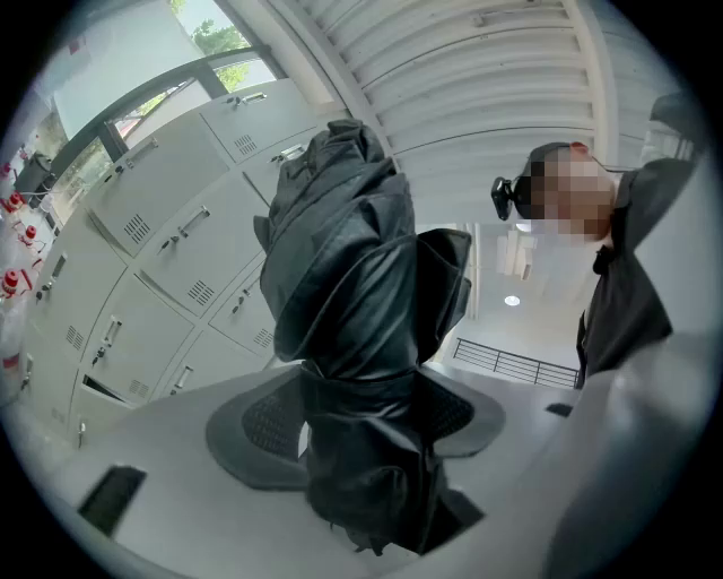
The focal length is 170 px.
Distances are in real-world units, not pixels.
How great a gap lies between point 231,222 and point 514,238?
206.78 inches

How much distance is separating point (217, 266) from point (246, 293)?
14.1cm

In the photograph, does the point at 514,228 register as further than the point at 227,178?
Yes

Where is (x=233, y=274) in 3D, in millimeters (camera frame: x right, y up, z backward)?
(-432, 43, -507)

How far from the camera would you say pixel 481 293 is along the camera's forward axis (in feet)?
17.755

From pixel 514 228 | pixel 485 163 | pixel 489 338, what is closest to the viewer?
pixel 485 163

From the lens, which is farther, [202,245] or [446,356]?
[446,356]

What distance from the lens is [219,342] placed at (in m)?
0.500

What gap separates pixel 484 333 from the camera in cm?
541.9

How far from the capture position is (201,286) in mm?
434

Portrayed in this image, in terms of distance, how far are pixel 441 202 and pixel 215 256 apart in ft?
5.518

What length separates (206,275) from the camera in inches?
17.30

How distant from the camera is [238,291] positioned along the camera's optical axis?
0.531 metres

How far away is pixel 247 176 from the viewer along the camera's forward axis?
47.1 cm

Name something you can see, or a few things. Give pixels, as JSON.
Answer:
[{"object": "umbrella", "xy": [350, 283]}]

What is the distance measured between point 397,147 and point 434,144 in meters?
0.372

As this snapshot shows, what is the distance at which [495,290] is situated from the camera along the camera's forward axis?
16.076 feet

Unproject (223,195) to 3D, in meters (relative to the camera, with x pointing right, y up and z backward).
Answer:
(-0.439, 0.296, -0.423)
